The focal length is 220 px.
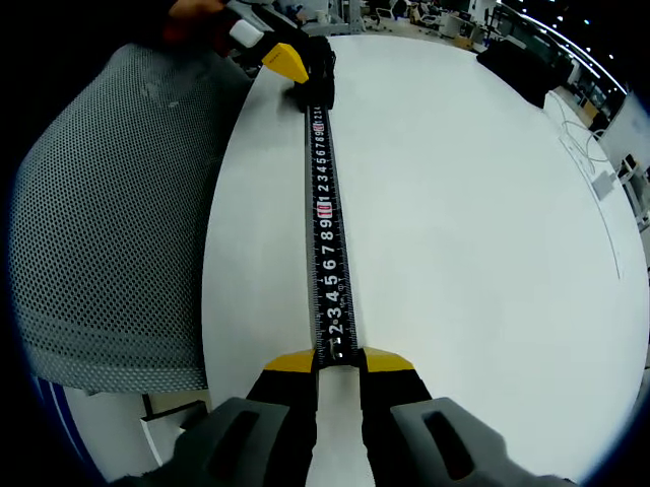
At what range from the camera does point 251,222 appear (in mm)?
165

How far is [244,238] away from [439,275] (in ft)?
0.491

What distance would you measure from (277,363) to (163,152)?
0.209m

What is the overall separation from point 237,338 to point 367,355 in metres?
0.094

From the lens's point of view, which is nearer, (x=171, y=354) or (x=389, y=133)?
(x=171, y=354)

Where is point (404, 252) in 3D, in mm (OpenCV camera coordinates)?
(51, 2, 148)

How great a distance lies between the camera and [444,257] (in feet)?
0.476

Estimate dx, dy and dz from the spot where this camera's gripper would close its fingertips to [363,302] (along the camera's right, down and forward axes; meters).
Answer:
(0.015, -0.027, 0.013)

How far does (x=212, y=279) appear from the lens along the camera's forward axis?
150 millimetres

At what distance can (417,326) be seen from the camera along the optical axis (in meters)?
0.130

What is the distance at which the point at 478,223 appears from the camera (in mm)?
152

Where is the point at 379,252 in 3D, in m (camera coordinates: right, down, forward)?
(0.032, 0.002, 0.150)

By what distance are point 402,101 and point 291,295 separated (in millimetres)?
255

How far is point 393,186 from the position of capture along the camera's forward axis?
0.168 metres

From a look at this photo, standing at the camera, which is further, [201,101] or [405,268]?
[201,101]

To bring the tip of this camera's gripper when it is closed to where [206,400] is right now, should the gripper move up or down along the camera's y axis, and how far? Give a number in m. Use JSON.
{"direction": "down", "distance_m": 0.056}

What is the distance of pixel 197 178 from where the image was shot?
7.17 inches

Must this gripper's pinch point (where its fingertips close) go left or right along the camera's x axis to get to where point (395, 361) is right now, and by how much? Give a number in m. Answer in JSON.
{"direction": "right", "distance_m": 0.025}

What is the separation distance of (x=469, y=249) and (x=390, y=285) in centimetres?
7.3

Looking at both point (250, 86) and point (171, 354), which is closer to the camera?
point (171, 354)

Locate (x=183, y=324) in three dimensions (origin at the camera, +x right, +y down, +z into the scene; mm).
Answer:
(-118, 58, 132)

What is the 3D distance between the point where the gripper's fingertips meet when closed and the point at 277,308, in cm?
4.9

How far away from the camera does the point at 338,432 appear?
10.7 cm

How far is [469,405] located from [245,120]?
1.205 ft

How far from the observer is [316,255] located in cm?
13.5

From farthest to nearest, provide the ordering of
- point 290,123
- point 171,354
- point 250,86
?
1. point 250,86
2. point 290,123
3. point 171,354

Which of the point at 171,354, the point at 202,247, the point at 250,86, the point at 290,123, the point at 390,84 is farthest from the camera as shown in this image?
the point at 250,86
